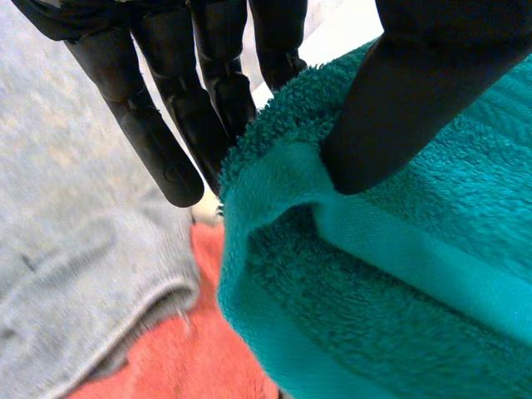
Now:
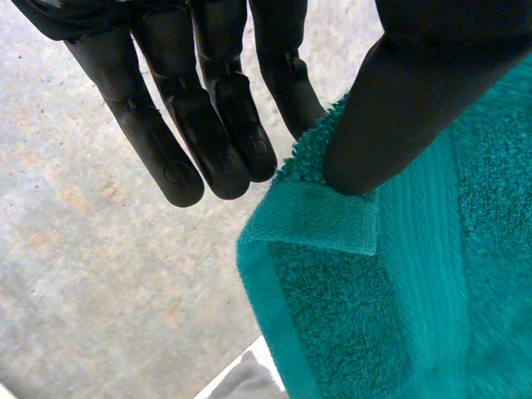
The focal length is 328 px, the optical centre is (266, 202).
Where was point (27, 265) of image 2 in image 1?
out of view
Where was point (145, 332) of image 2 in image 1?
[29, 178]
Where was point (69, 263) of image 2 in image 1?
out of view
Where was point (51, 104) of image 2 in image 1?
out of view
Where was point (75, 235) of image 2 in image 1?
out of view
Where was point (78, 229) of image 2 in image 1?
out of view
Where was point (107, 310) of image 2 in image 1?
out of view
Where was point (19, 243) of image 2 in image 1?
out of view
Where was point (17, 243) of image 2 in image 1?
out of view
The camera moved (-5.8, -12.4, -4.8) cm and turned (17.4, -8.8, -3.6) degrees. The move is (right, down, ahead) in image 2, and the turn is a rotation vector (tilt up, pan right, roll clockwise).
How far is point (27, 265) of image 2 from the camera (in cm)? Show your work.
Same point in image 1: out of view, so can't triangulate
Depth ≈ 48.7 cm
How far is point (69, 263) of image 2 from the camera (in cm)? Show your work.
Same point in image 1: out of view, so can't triangulate
Depth ≈ 49.6 cm
